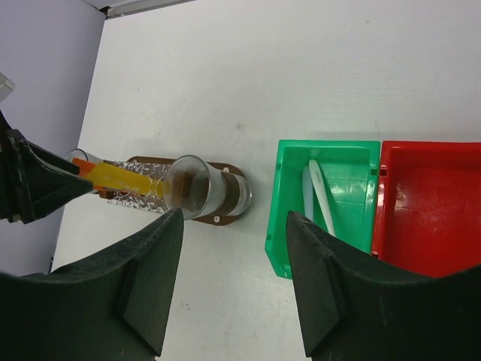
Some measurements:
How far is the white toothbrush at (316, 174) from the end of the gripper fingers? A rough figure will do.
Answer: 28cm in a straight line.
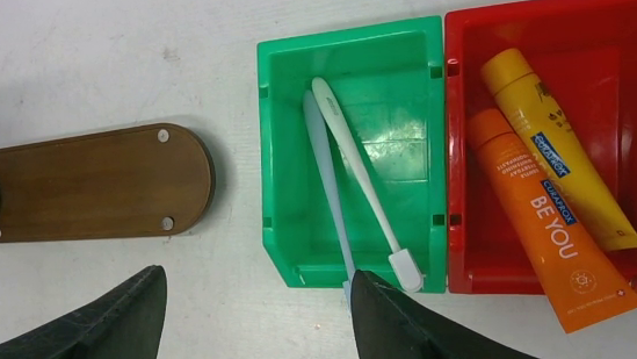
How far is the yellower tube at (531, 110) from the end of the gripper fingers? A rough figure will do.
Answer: 25cm in a straight line.
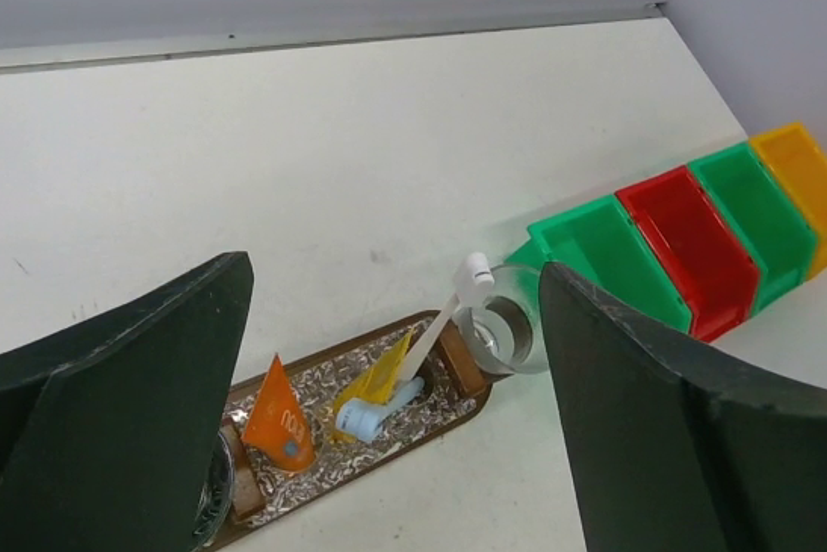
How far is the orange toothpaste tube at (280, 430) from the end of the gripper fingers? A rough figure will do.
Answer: 22cm in a straight line.
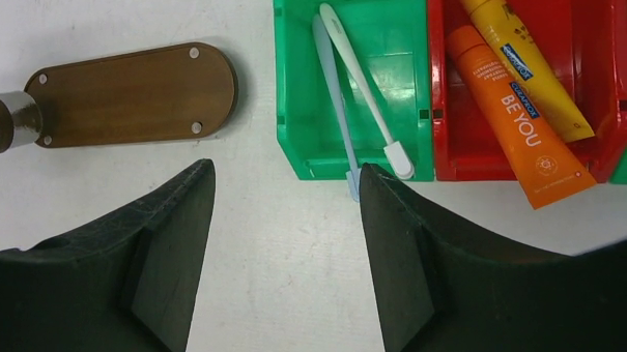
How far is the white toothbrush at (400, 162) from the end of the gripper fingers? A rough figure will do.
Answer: 18cm in a straight line.
